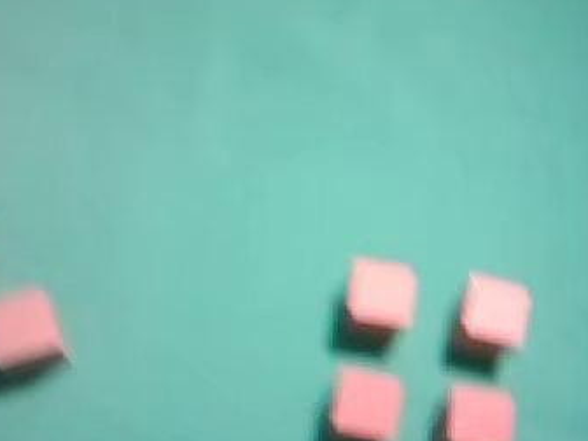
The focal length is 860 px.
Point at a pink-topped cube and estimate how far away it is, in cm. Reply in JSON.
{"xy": [368, 401], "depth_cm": 40.1}
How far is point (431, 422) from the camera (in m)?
0.429
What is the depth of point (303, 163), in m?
0.464
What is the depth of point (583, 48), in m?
0.514
